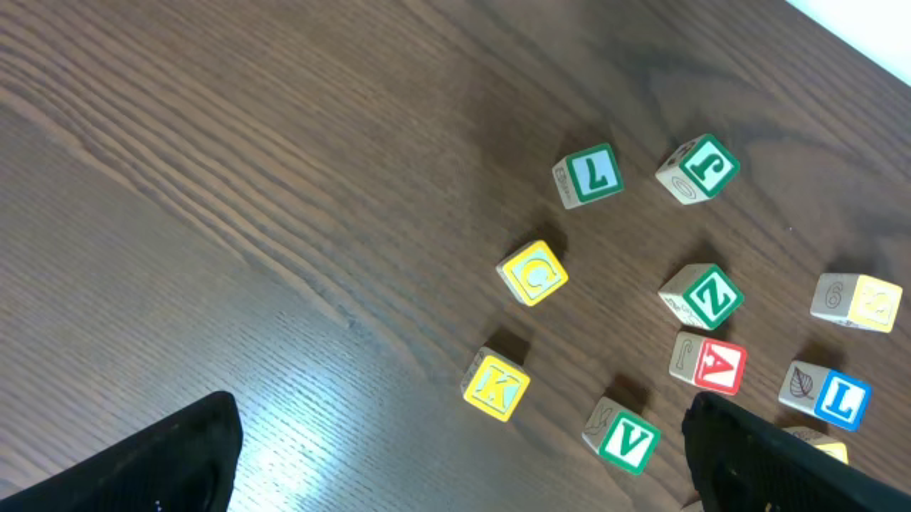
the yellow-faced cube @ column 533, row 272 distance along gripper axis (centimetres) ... 17.2
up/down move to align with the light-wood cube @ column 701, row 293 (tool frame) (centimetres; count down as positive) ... 7.2
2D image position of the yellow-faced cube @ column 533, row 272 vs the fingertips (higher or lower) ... higher
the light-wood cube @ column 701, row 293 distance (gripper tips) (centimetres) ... 23.8
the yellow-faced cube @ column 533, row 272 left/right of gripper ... right
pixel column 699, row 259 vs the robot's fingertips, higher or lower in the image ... higher
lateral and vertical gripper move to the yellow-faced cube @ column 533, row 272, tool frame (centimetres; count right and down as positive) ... (4.4, 5.7)
